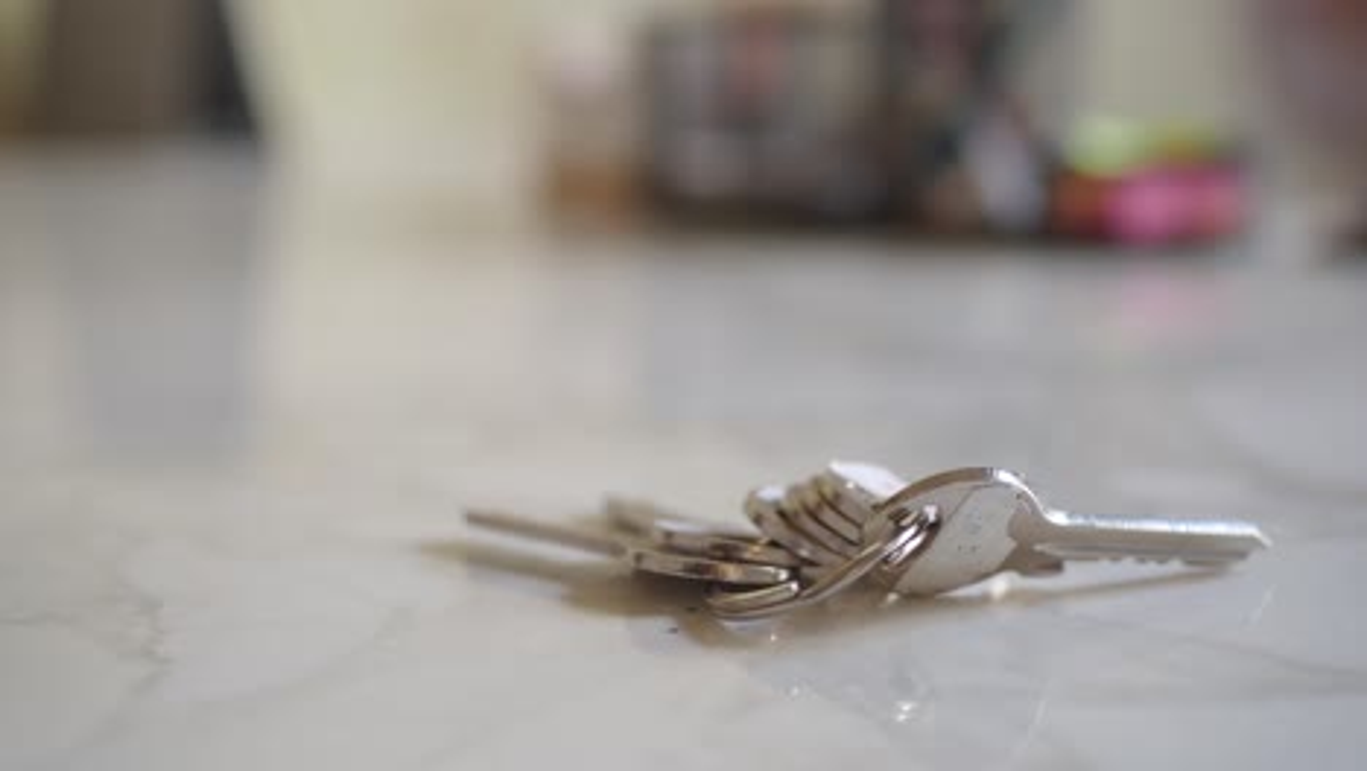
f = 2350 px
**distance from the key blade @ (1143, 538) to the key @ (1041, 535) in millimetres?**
16 mm

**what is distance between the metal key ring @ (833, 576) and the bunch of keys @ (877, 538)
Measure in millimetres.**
10 mm

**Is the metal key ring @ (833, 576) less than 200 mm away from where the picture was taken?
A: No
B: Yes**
A: No

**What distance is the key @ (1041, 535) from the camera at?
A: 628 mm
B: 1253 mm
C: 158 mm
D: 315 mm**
D: 315 mm

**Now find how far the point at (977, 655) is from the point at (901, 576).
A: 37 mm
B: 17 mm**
B: 17 mm

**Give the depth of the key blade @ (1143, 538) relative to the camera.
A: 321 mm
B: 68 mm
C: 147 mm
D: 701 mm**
A: 321 mm

